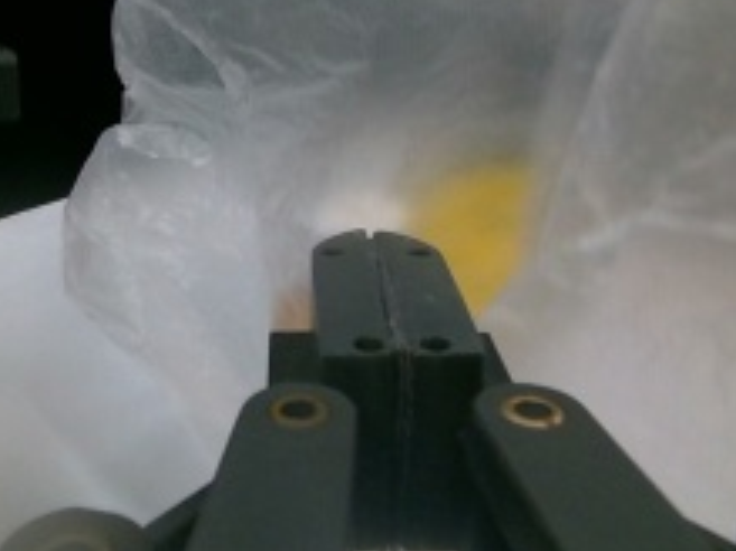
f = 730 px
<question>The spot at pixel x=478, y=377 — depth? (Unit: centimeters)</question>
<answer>8.1 cm</answer>
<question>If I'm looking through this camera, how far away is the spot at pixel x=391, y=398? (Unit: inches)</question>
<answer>3.2 in</answer>
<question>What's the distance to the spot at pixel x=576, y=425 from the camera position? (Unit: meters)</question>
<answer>0.069 m</answer>
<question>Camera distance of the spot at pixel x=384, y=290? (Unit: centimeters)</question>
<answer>9.7 cm</answer>
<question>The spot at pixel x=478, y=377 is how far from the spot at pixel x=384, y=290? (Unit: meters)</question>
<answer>0.020 m</answer>
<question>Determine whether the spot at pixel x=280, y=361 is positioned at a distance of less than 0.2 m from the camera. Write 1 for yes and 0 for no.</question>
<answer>1</answer>
